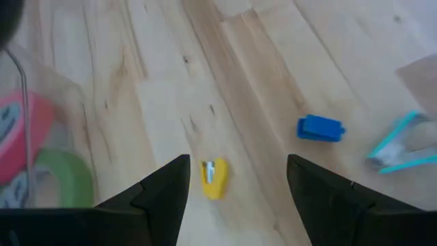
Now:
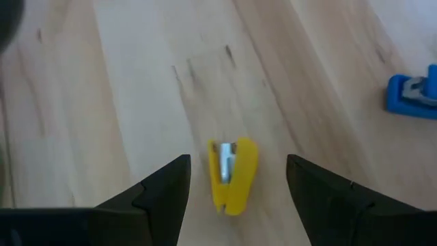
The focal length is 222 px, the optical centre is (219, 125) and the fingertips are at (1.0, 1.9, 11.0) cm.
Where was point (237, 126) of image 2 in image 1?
[218, 152]
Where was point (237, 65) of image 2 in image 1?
[216, 116]
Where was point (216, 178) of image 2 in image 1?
[204, 181]
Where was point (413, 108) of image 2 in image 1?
[309, 136]
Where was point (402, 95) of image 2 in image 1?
[302, 129]
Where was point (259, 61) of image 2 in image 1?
[228, 112]
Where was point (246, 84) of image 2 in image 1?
[221, 127]
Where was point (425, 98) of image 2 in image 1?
[308, 131]
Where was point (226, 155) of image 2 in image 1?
[209, 168]
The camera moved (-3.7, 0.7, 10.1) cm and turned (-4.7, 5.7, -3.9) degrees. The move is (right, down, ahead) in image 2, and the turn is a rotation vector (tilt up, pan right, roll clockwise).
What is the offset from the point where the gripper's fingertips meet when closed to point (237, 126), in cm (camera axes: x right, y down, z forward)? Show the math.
In image 1: (218, 152)
Lens distortion: small
Corrected for the turn = (218, 152) rotated by (4.7, -5.7, 3.9) degrees = (195, 133)
Disparity in x = 195 - 237 = -42 px
Pixels from centre = 195 - 219 = -24 px
Depth = (focal length * move right - pixels from centre * move ahead) / disparity = (222 * (-3.7) - (-24) * 10.1) / (-42) = (-821.4 - (-242.4)) / (-42) = -579 / (-42) = 13.8 cm
Right of the camera = (x - centre x) * depth / focal length = (237 - 219) * 13.8 / 222 = 1.1 cm
Down from the camera = (y - centre y) * depth / focal length = (126 - 125) * 13.8 / 222 = 0.1 cm
Offset = (right, down, depth) - fingertips = (1.1, 0.1, 13.8) - (1.0, 1.9, 11.0) = (0.1, -1.8, 2.8) cm
Between the fingers? no
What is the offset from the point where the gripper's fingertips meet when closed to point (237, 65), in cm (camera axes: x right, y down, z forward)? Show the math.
In image 1: (216, 116)
Lens distortion: small
Corrected for the turn = (216, 116) rotated by (4.7, -5.7, 3.9) degrees = (195, 97)
Disparity in x = 195 - 237 = -42 px
Pixels from centre = 195 - 219 = -24 px
Depth = (focal length * move right - pixels from centre * move ahead) / disparity = (222 * (-3.7) - (-24) * 10.1) / (-42) = (-821.4 - (-242.4)) / (-42) = -579 / (-42) = 13.8 cm
Right of the camera = (x - centre x) * depth / focal length = (237 - 219) * 13.8 / 222 = 1.1 cm
Down from the camera = (y - centre y) * depth / focal length = (65 - 125) * 13.8 / 222 = -3.7 cm
Offset = (right, down, depth) - fingertips = (1.1, -3.7, 13.8) - (1.0, 1.9, 11.0) = (0.1, -5.6, 2.8) cm
Between the fingers? no
